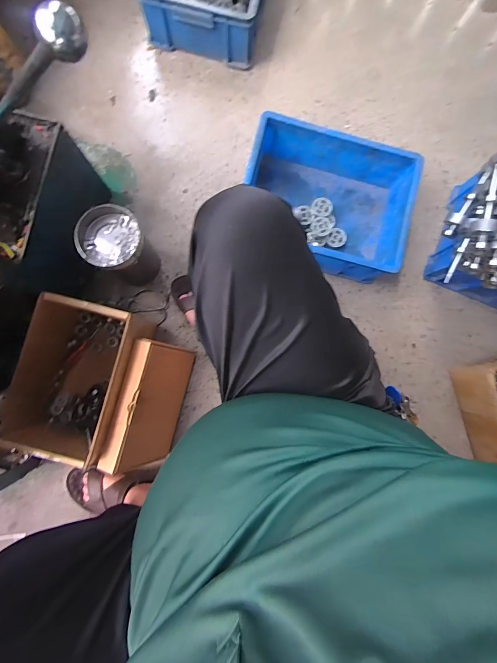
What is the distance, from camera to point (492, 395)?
0.772 m

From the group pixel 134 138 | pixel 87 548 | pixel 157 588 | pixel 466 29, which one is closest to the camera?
pixel 157 588

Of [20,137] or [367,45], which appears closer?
[20,137]

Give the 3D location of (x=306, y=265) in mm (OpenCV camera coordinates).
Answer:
(71, -81, 400)

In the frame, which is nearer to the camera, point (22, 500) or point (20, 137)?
point (20, 137)

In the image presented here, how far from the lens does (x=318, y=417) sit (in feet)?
1.160

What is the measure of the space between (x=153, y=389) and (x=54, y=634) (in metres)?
0.407

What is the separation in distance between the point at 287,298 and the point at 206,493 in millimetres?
216

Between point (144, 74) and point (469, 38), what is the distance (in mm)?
1022

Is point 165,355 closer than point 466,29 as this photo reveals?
Yes

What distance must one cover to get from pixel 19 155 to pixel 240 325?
0.568 metres

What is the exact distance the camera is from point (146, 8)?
2.645ft

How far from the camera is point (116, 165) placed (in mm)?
888

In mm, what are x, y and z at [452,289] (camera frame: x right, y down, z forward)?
(588, -121, 944)

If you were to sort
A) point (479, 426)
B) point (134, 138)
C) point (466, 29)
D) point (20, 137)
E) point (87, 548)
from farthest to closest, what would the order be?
1. point (466, 29)
2. point (134, 138)
3. point (479, 426)
4. point (20, 137)
5. point (87, 548)

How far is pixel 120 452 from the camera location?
665 millimetres

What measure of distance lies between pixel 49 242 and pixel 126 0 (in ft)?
2.728

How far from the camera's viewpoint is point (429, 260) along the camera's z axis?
3.014 ft

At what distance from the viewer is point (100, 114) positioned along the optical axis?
89.8cm

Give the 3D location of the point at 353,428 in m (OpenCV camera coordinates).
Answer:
(0.107, 0.099, 0.332)

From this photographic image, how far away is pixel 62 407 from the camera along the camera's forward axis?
801mm

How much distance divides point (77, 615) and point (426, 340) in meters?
0.924

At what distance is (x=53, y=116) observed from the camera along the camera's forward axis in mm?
888
